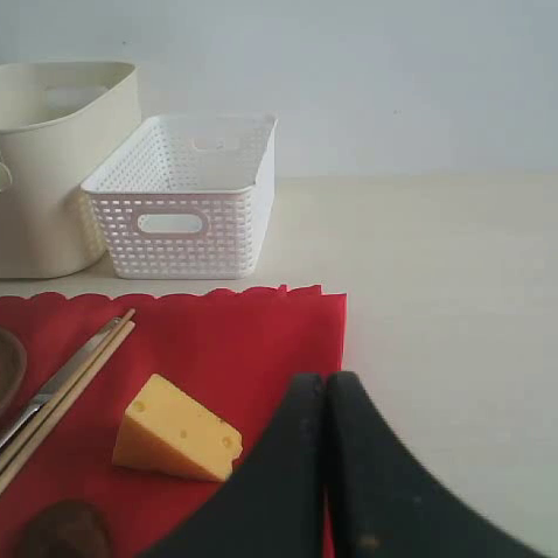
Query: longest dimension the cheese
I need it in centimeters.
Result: I'd put the cheese at 7.3 cm.
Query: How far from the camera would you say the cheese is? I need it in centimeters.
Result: I'd estimate 32.7 cm.
